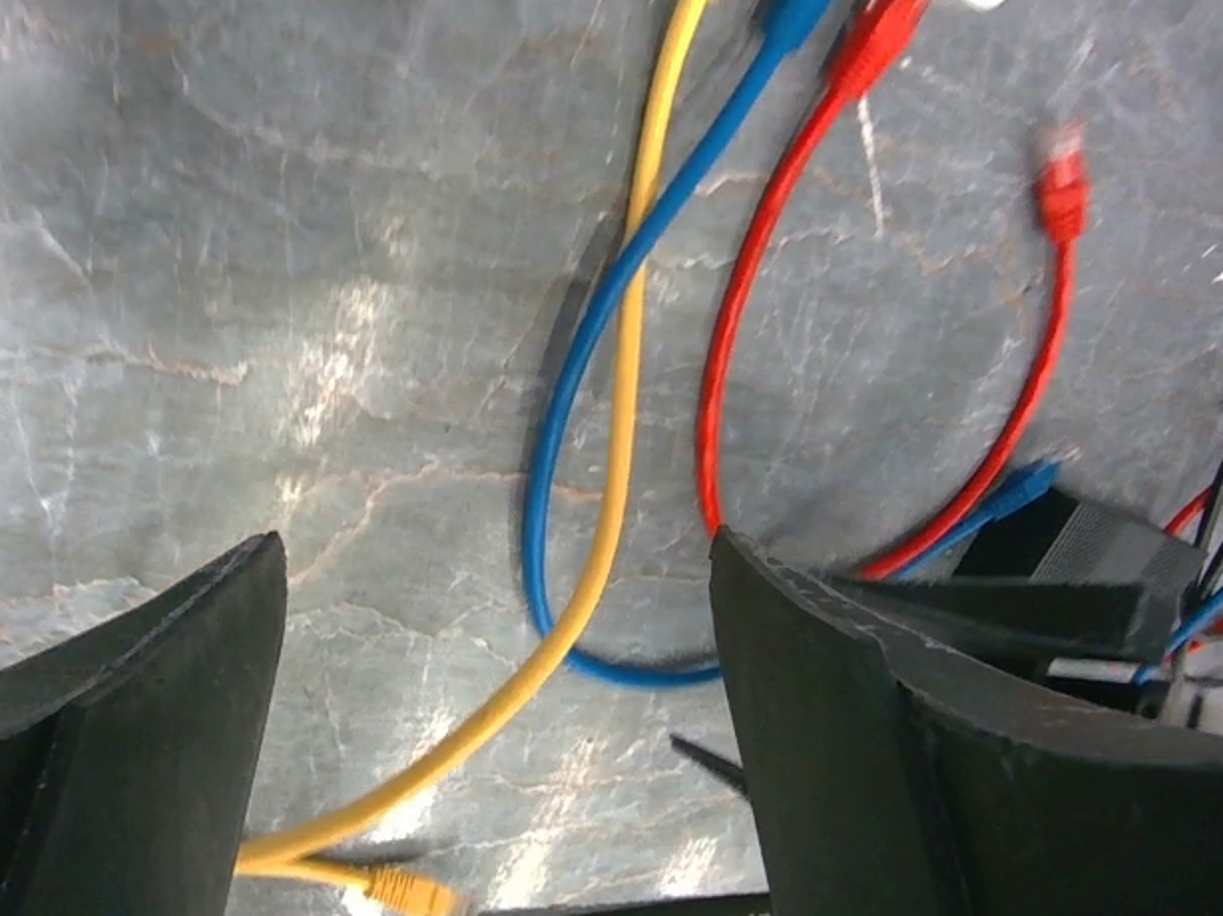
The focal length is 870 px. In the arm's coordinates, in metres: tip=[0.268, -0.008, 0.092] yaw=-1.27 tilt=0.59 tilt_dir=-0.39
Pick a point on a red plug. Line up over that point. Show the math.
Red plug: pixel (1062, 188)
Going straight down, the gripper lands at: (368, 384)
Offset right in the picture ≈ 0.246 m
Offset up in the picture ≈ 0.035 m
Picture right, in the arm's axes = (cos(yaw), sin(yaw)) = (cos(-1.27), sin(-1.27)) = (0.296, -0.955)
Picture up, in the arm's axes = (-sin(yaw), cos(yaw)) = (0.955, 0.296)
Move = offset right × picture right + offset up × picture up = 0.246 × (0.296, -0.955) + 0.035 × (0.955, 0.296) = (0.106, -0.225) m
Goal = tip + move = (0.268, -0.008) + (0.106, -0.225) = (0.374, -0.233) m
Distance to move = √(0.106² + (-0.225)²) = 0.249 m
Lined up already (within 0.02 m)? 0.249 ≥ 0.02, so no
